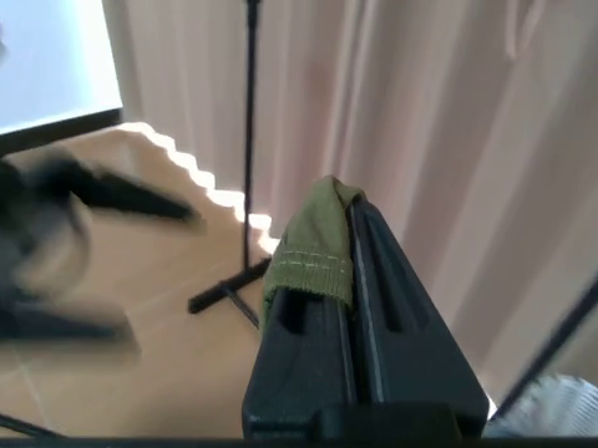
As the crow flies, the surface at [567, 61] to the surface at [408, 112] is 0.276 m.
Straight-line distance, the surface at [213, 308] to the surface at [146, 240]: 0.364 m.
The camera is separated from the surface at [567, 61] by 0.566 m.
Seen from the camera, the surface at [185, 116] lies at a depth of 1.361 m.
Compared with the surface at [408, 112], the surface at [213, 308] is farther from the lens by 0.361 m.
